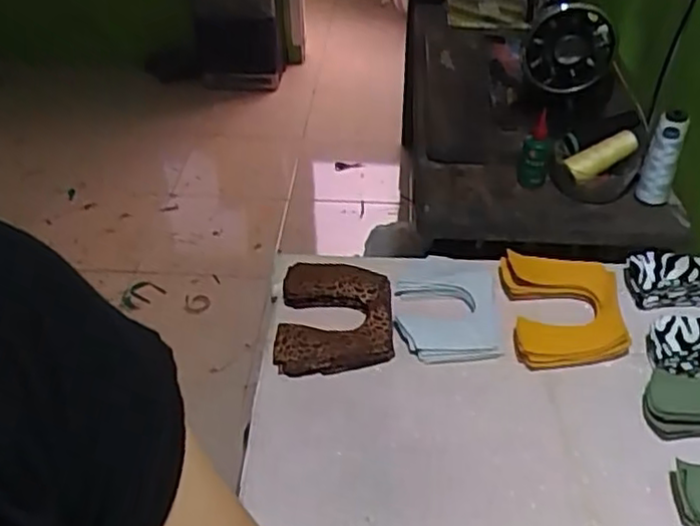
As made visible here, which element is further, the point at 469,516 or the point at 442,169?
the point at 442,169

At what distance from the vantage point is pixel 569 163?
1.037 m

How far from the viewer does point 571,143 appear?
105.3 centimetres

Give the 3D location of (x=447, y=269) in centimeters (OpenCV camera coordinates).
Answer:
(12.4, 0.8, 88.5)

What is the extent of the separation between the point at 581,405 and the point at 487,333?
13.2cm

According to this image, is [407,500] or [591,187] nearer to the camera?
[407,500]

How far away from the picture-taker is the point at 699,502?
0.625m

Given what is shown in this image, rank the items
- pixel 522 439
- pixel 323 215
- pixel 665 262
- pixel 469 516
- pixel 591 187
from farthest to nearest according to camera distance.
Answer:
pixel 323 215
pixel 591 187
pixel 665 262
pixel 522 439
pixel 469 516

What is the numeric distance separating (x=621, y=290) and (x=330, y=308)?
1.186 ft

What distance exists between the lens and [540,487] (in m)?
0.677

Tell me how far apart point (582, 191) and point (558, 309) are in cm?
28.1

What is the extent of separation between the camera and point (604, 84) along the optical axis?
3.594 ft

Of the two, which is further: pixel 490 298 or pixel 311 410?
pixel 490 298

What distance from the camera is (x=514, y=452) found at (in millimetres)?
715

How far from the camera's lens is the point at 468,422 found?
0.744 m

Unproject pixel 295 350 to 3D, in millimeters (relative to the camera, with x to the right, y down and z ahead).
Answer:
(-62, 100, 793)

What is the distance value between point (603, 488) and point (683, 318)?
8.93 inches

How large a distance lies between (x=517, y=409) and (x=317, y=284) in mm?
279

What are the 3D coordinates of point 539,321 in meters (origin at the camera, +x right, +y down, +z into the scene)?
(0.226, 0.070, 0.837)

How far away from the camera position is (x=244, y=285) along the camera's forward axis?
2136 mm

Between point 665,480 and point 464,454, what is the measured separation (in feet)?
0.628

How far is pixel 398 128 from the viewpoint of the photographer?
9.318 ft

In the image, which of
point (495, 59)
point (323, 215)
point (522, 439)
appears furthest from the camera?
point (323, 215)
